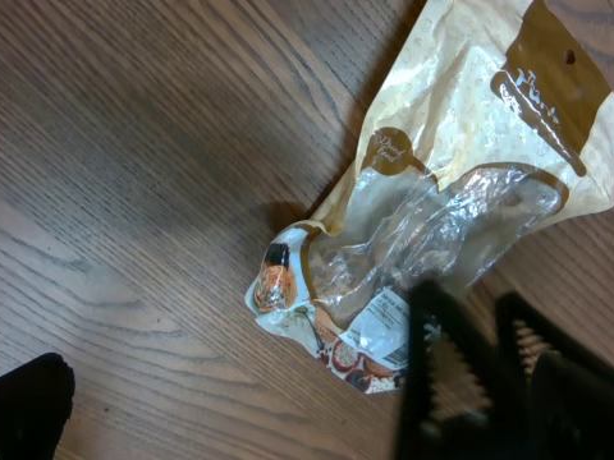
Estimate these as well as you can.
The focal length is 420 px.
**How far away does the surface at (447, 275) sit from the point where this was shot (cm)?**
Its depth is about 22.3 centimeters.

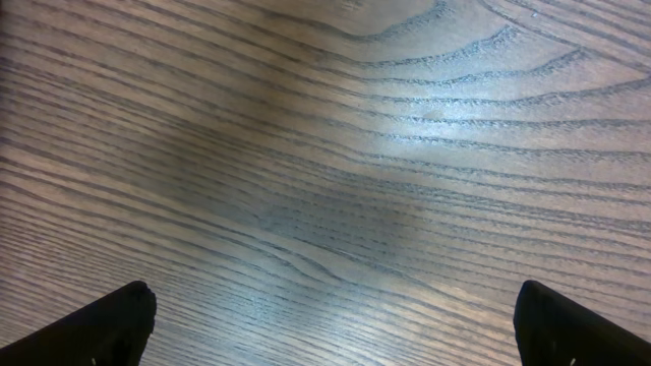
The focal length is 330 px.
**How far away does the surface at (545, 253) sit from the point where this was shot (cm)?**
Its depth is about 15.9 centimeters.

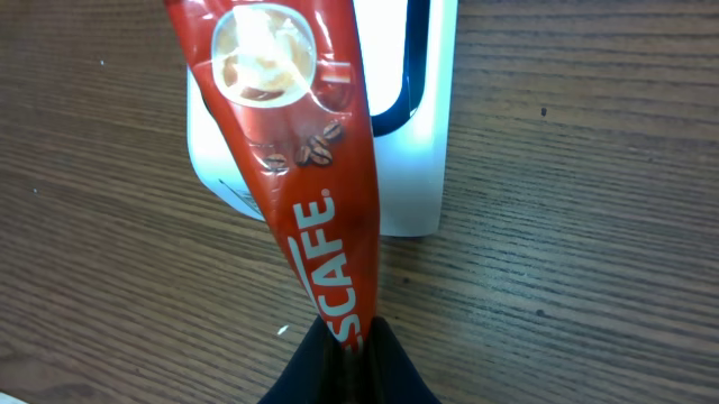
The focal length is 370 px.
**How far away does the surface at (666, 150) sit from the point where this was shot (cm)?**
Its depth is about 14.9 centimeters.

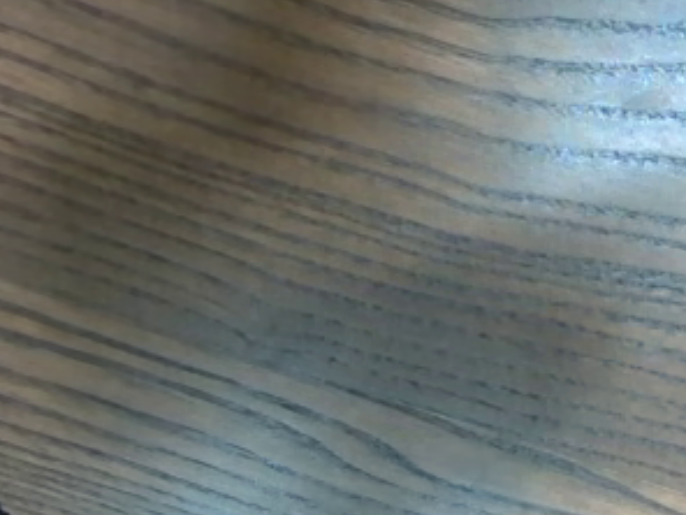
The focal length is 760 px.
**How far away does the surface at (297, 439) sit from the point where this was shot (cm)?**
Its depth is about 16.8 centimeters.

